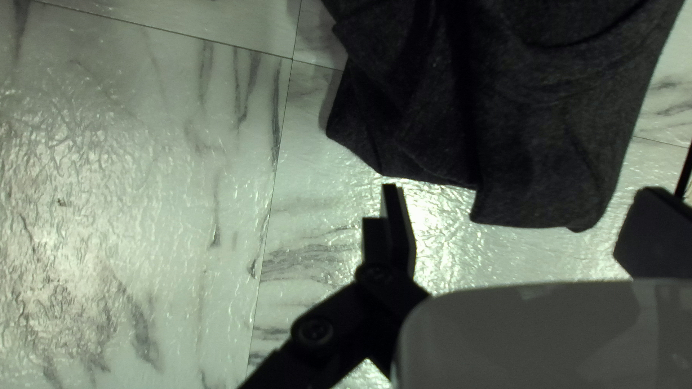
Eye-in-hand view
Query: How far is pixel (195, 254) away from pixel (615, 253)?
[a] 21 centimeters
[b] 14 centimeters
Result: [a]
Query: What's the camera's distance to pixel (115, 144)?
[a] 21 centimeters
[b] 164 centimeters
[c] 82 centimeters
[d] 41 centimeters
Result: [a]
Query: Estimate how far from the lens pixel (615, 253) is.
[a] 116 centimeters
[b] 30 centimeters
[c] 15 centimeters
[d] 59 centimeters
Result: [c]
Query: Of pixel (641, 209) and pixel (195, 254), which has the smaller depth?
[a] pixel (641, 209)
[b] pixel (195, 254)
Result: [a]
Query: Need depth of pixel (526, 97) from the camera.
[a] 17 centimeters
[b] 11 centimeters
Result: [a]
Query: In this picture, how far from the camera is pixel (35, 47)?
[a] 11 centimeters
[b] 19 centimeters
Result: [b]
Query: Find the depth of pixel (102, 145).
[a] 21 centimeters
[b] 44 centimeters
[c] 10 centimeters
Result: [a]
